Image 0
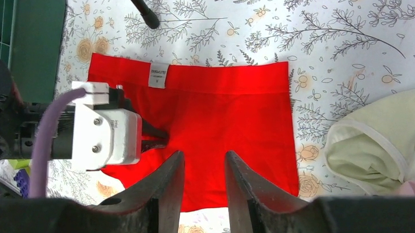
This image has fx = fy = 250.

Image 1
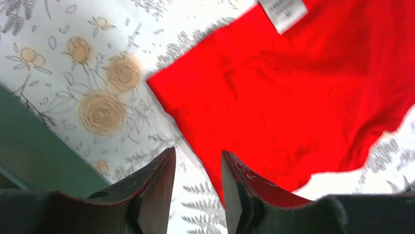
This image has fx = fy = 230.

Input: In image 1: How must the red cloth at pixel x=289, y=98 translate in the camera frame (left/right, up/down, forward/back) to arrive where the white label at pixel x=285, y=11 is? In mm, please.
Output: left 11 millimetres, up 79 millimetres, back 17 millimetres
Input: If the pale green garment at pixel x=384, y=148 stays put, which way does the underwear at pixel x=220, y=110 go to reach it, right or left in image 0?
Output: right
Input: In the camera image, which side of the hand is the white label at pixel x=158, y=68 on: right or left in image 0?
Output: left
